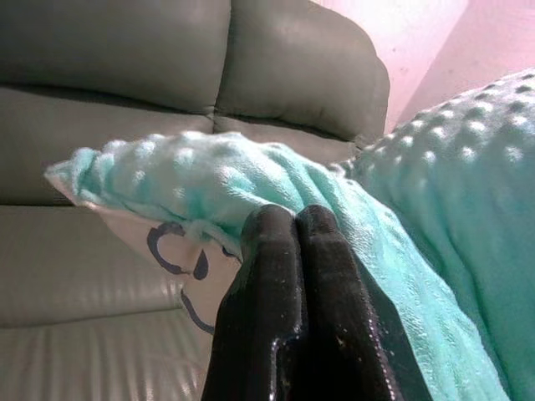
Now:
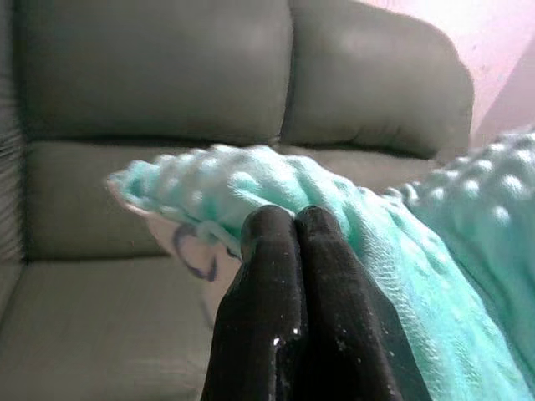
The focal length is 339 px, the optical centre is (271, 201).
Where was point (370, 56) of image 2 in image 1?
[300, 42]
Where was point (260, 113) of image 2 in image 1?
[196, 82]
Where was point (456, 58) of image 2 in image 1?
[375, 55]
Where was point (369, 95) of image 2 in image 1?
[297, 77]
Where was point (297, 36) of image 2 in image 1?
[235, 15]
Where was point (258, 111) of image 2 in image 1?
[195, 80]
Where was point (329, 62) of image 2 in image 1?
[263, 42]
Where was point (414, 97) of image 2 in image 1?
[336, 84]
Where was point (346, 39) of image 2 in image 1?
[279, 24]
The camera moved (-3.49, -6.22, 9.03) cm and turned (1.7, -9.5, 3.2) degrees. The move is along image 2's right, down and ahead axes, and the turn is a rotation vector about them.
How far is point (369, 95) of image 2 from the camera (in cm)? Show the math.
Match in image 1: (297, 77)
Lens distortion: small
Without the rotation = (297, 77) rotated by (-1.7, 9.5, -3.2) degrees = (347, 82)
Shift in x = 347 - 369 = -22 px
Pixels from centre = 347 - 271 = 76 px
Depth = (focal length * move right - pixels from centre * move ahead) / shift = (339 * (-3.49) - 76 * 9.03) / (-22) = (-1183.11 - 686.28) / (-22) = -1869.39 / (-22) = 85.0 cm
